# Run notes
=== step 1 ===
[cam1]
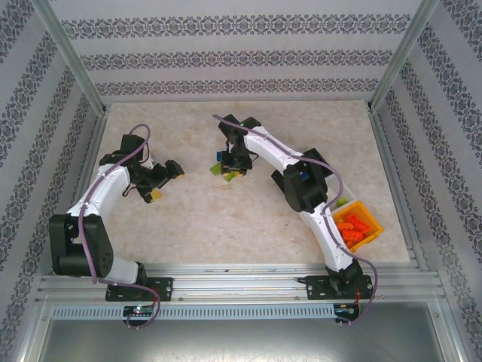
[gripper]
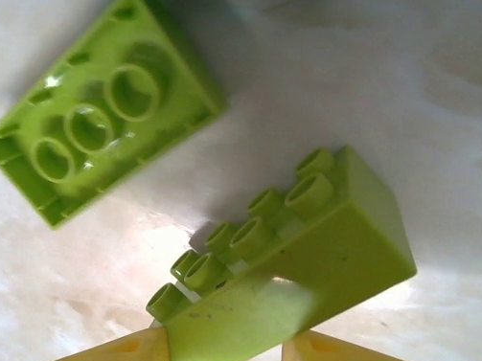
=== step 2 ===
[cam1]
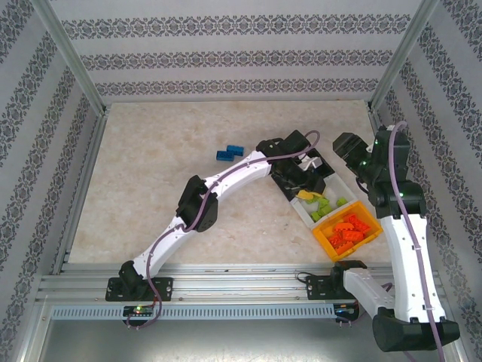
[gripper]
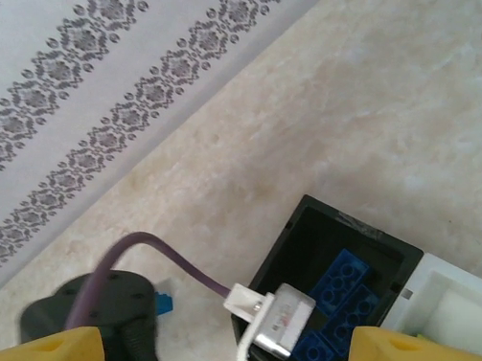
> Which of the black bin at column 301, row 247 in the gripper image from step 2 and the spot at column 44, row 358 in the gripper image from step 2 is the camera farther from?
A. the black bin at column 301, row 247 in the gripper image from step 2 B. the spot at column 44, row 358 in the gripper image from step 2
A. the black bin at column 301, row 247 in the gripper image from step 2
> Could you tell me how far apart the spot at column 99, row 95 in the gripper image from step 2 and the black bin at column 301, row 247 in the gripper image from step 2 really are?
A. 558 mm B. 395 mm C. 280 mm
B. 395 mm
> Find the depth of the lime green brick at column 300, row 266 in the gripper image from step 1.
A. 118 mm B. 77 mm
B. 77 mm
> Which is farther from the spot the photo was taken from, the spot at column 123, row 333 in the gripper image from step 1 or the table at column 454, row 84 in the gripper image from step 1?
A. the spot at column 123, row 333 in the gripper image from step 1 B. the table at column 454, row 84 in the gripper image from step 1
A. the spot at column 123, row 333 in the gripper image from step 1
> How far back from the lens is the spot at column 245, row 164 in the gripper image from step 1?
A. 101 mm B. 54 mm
A. 101 mm
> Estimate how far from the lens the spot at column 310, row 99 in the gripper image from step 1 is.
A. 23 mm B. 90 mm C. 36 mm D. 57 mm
B. 90 mm
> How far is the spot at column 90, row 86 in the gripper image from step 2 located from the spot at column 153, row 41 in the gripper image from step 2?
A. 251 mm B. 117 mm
B. 117 mm
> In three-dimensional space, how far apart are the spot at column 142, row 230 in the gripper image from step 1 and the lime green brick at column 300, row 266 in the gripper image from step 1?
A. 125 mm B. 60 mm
B. 60 mm
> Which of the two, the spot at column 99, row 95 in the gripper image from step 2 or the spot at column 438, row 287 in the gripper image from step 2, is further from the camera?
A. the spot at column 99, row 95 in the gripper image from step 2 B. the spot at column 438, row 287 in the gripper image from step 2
A. the spot at column 99, row 95 in the gripper image from step 2
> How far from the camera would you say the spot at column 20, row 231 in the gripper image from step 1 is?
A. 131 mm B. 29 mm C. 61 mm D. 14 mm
A. 131 mm
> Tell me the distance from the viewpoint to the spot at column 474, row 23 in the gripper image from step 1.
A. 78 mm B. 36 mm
A. 78 mm
